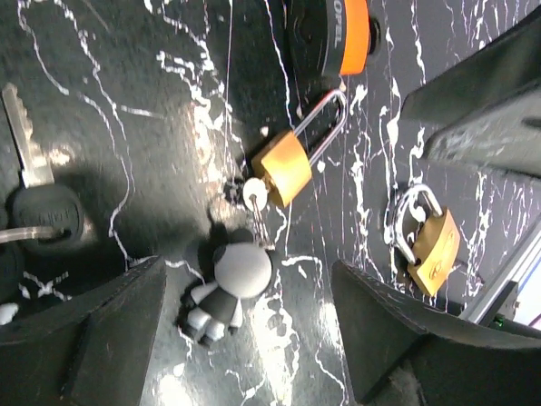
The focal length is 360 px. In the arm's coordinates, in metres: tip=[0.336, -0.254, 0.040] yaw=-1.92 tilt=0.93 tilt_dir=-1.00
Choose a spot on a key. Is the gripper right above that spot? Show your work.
Key: pixel (45, 203)
Spot straight below the gripper: (225, 259)
Offset right in the image ≈ -0.069 m
Offset up in the image ≈ 0.028 m
Image right, in the arm's axes = (cos(yaw), sin(yaw)) = (cos(-1.92), sin(-1.92)) = (-0.342, -0.940)
Image up, in the arm's axes = (-sin(yaw), cos(yaw)) = (0.940, -0.342)
Move = offset right * image right + offset up * image up = -0.069 * (-0.342, -0.940) + 0.028 * (0.940, -0.342) = (0.050, 0.055) m
New position = tip + move = (0.336, -0.254) + (0.050, 0.055) = (0.386, -0.199) m
Distance to move = sqrt(0.050^2 + 0.055^2) = 0.074 m
Lined up (within 0.02 m)? 0.074 >= 0.02, so no
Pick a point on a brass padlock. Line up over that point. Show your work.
Brass padlock: pixel (283, 163)
Spot straight below the gripper: (225, 259)
Offset right in the image ≈ 0.034 m
Offset up in the image ≈ 0.042 m
Image right, in the arm's axes = (cos(yaw), sin(yaw)) = (cos(-1.92), sin(-1.92)) = (-0.342, -0.940)
Image up, in the arm's axes = (-sin(yaw), cos(yaw)) = (0.940, -0.342)
Move = offset right * image right + offset up * image up = 0.034 * (-0.342, -0.940) + 0.042 * (0.940, -0.342) = (0.028, -0.046) m
New position = tip + move = (0.336, -0.254) + (0.028, -0.046) = (0.364, -0.300) m
Distance to move = sqrt(0.028^2 + (-0.046)^2) = 0.054 m
Lined up before the move (within 0.02 m)? 0.054 >= 0.02, so no
